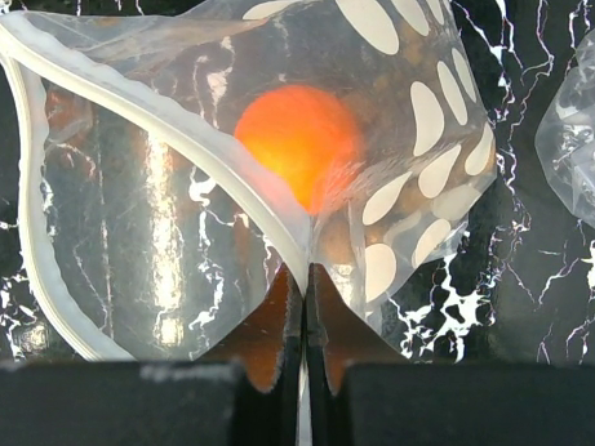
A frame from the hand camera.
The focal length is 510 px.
What distance is point (293, 271) from the camera at? Reply in plain English.
12.8 cm.

nearer the camera? point (173, 214) or point (551, 36)
Reply in plain English.
Point (551, 36), I think.

Point (96, 313) — depth? Reply in plain English.
Its depth is about 40.2 cm.

is the camera less than 66 cm away from point (111, 7)
yes

Depth to point (573, 347), please. Reply in plain English.
Estimated at 37.3 cm.

